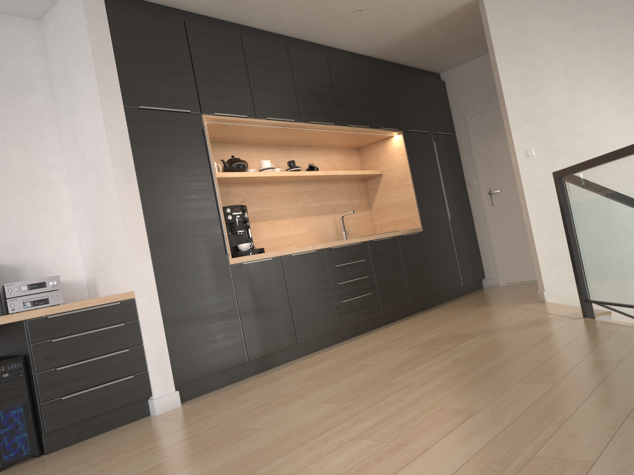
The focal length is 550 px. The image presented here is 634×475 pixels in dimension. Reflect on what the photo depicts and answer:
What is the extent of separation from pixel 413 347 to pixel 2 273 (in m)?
2.67

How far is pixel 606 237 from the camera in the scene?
330 centimetres

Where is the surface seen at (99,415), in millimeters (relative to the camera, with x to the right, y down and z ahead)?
(-1213, 995, 3069)

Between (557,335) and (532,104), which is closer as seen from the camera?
(557,335)

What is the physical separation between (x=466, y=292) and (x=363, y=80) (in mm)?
2704

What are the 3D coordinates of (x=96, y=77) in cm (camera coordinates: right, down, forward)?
(-135, -98, 335)

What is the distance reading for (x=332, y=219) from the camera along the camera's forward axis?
224 inches

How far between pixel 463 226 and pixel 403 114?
60.6 inches

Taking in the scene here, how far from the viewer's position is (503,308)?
473cm

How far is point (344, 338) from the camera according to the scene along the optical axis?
4.69 meters

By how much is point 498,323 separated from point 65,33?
360cm

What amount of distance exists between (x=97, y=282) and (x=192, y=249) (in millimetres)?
650

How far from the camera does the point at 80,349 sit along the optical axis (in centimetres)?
301

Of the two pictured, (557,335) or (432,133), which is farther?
(432,133)

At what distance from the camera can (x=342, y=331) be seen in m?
4.68

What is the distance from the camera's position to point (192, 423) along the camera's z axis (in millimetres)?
2889

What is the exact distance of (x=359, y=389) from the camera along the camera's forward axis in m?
2.92

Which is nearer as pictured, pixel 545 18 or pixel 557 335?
pixel 557 335

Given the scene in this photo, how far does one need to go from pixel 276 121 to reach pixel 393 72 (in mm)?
2046

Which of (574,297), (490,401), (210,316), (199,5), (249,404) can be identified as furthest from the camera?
(574,297)

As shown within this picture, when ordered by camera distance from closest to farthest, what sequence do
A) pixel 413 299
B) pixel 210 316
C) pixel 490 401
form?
pixel 490 401 → pixel 210 316 → pixel 413 299

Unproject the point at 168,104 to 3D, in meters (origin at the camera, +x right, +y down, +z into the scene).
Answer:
(-1.01, -0.90, 3.71)

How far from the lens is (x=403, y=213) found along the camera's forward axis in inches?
233
